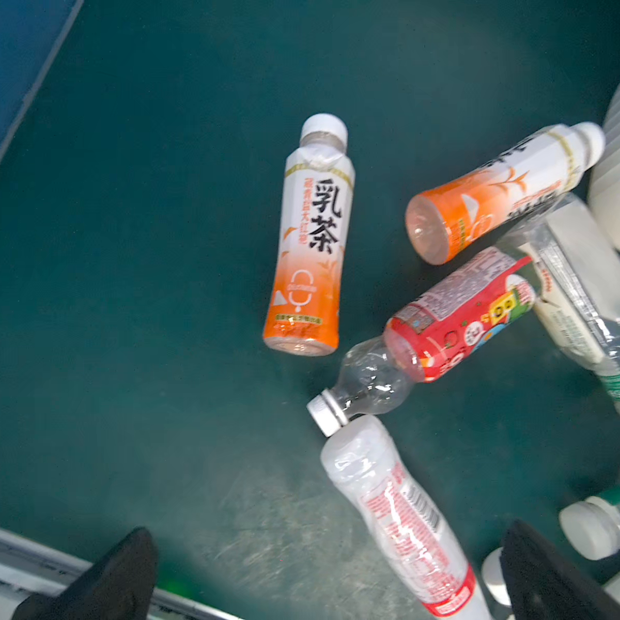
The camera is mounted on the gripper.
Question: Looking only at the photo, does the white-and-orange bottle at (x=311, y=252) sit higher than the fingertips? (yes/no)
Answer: Yes.

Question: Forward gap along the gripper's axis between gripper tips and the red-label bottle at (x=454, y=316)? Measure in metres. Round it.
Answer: 0.18

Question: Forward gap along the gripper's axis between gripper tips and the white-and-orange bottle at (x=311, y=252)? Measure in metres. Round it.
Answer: 0.20

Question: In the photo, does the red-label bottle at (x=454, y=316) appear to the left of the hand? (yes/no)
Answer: No.

